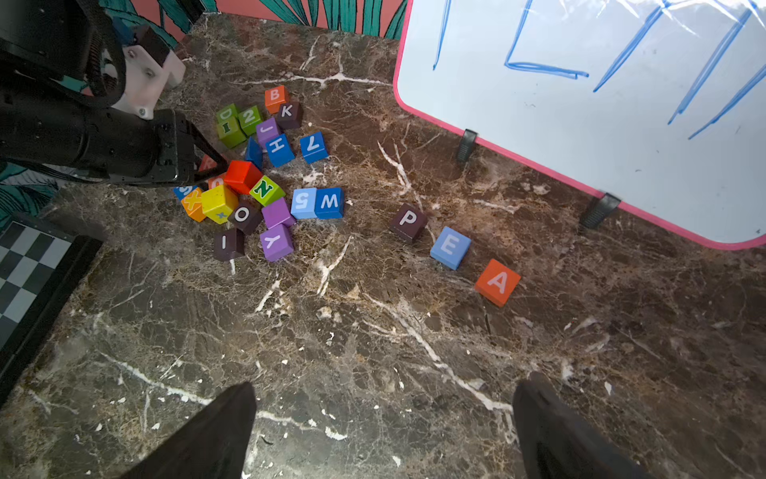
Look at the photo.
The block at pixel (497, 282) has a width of thirty millimetres.
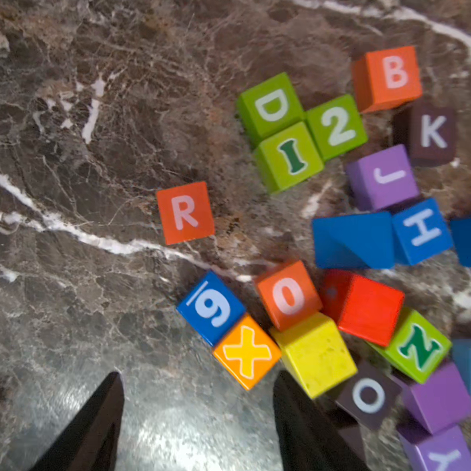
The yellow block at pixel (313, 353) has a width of thirty-three millimetres.
